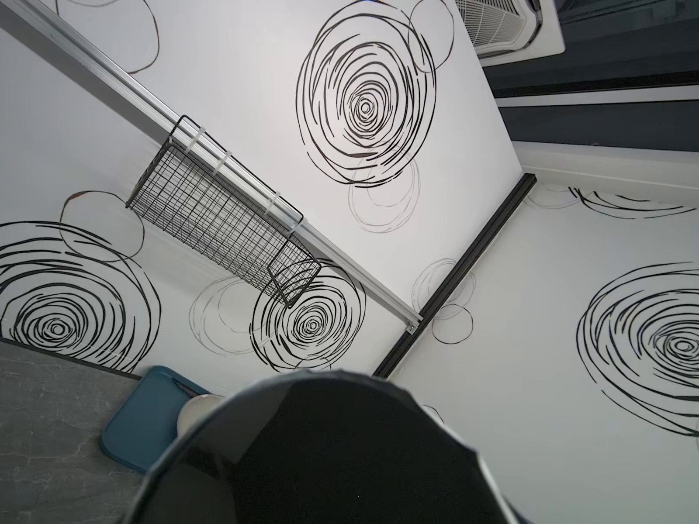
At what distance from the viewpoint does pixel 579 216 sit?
2.649 ft

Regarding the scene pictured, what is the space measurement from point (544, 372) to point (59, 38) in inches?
39.57

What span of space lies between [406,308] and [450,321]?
0.140m

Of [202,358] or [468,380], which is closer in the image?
[202,358]

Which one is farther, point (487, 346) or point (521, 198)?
point (521, 198)

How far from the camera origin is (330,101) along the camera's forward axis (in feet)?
1.870

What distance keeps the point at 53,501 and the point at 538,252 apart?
40.54 inches

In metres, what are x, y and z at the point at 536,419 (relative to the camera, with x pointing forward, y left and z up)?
(0.662, -0.397, -0.317)

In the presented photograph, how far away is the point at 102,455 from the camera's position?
0.382 metres

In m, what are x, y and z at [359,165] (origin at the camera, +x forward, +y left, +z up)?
(0.649, -0.019, 0.198)

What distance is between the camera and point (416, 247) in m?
0.827

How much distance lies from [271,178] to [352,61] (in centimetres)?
25.9

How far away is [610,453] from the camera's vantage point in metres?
0.576

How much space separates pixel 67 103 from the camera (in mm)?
392

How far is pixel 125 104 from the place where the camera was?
423 millimetres

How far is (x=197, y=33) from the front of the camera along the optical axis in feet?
1.418

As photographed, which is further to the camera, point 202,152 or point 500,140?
point 500,140
